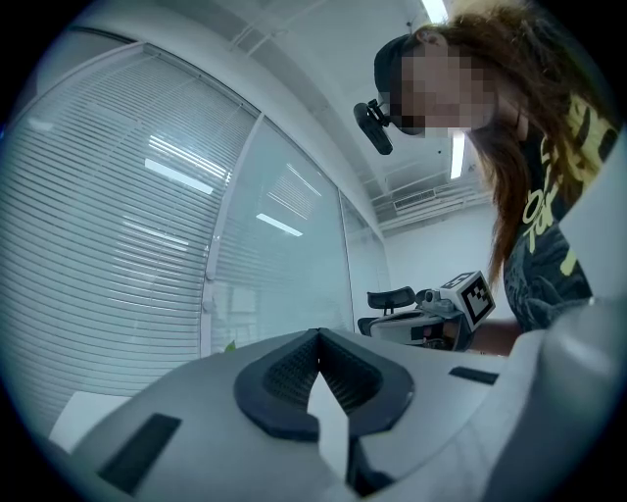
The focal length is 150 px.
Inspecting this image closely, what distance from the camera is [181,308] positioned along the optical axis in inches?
13.22

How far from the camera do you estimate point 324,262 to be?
103.8 cm

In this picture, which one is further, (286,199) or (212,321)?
(286,199)

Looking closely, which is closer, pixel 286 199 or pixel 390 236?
pixel 286 199

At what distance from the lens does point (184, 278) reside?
366 mm

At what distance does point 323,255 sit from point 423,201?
287.1 centimetres

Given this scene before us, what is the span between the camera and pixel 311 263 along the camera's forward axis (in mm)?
909

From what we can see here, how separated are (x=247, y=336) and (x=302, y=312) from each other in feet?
1.060

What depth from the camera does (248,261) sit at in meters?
0.571

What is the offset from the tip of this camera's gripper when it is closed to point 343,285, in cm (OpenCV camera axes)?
(22.0, 21.9, 107.1)

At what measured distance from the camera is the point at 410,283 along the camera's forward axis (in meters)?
2.888

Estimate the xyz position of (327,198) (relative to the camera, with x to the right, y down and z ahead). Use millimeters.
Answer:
(117, -521, 1367)

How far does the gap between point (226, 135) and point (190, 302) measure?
0.814 m

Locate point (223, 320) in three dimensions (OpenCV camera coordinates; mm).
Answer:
(-310, 229, 427)

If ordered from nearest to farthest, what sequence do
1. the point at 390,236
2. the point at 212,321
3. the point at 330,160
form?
the point at 212,321 < the point at 330,160 < the point at 390,236

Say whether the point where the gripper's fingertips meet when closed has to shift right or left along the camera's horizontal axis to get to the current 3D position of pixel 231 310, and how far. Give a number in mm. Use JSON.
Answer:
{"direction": "left", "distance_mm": 304}

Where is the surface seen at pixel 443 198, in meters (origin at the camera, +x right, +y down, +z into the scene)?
(2.720, -1.154, 2.460)

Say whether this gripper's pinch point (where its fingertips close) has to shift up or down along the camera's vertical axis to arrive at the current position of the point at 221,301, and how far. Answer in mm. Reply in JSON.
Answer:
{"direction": "down", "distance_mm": 114}

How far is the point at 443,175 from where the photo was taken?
95.16 inches

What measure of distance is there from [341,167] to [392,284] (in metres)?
2.646

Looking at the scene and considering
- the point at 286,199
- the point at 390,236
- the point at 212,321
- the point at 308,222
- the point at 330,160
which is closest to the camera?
the point at 212,321

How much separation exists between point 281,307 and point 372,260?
1.823m

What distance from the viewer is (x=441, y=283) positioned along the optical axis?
8.362 feet

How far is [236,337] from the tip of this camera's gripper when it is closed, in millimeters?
505

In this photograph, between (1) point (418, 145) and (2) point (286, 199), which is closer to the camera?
(2) point (286, 199)

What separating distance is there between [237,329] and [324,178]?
1482 millimetres

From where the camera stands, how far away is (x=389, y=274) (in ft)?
10.403
